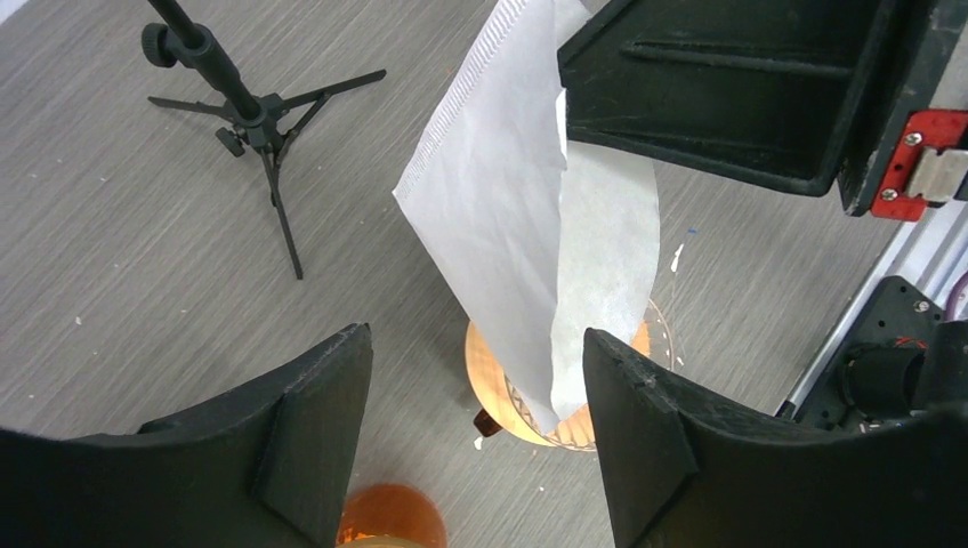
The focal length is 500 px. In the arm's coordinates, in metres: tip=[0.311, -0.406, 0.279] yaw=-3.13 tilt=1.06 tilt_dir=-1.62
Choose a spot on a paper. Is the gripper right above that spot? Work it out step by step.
Paper: pixel (478, 194)
Going straight down, the gripper lands at: (446, 356)
Offset right in the image ~ -0.001 m
Offset up in the image ~ 0.040 m
Image right, in the arm's axes = (cos(yaw), sin(yaw)) = (cos(-3.13), sin(-3.13)) = (-1.000, -0.012)
Image up, in the arm's axes = (-sin(yaw), cos(yaw)) = (0.012, -1.000)
Move = offset right * image right + offset up * image up = -0.001 * (-1.000, -0.012) + 0.040 * (0.012, -1.000) = (0.001, -0.040) m
New position = tip + move = (0.311, -0.406) + (0.001, -0.040) = (0.312, -0.446) m
Distance to move = sqrt(0.001**2 + (-0.040)**2) = 0.040 m
Lined up (within 0.02 m)? 0.040 >= 0.02, so no
